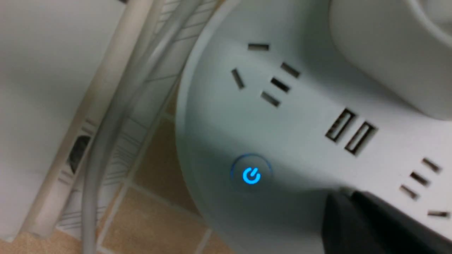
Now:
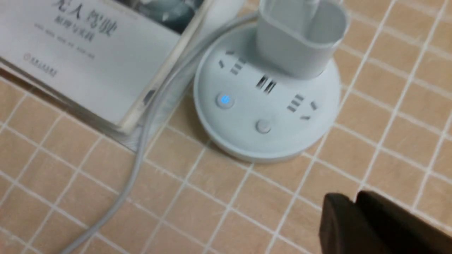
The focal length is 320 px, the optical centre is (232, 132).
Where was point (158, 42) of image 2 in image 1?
[69, 23]
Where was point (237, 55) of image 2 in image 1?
[277, 54]
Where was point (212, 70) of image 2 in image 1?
[215, 96]
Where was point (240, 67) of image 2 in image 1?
[286, 86]
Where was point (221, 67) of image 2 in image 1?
[240, 86]
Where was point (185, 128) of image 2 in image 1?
[169, 190]
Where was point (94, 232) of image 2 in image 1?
out of view
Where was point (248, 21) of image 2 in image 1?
out of view
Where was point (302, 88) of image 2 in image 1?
[440, 141]
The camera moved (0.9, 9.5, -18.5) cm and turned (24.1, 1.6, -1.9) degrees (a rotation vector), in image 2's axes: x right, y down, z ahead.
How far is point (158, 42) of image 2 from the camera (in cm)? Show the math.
Match in image 1: (69, 23)
Lens distortion: small
With the camera's turn undone = (69, 23) rotated by (-24.1, -1.6, 1.9) degrees = (68, 156)
Shift in y = 156 - 42 = 114 px
Pixels from centre = 156 - 132 = 24 px
Depth = (focal length · move down - pixels from centre · move ahead) / shift = (320 · 9.5 - 24 · (-18.5)) / 114 = (3040 - (-444)) / 114 = 3484 / 114 = 30.6 cm
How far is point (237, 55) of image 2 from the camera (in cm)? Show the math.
Match in image 1: (277, 54)
Lens distortion: small
With the camera's turn undone = (277, 54) rotated by (-24.1, -1.6, 1.9) degrees = (268, 192)
Shift in y = 192 - 55 = 137 px
Pixels from centre = 192 - 132 = 60 px
Depth = (focal length · move down - pixels from centre · move ahead) / shift = (320 · 9.5 - 60 · (-18.5)) / 137 = (3040 - (-1110)) / 137 = 4150 / 137 = 30.3 cm
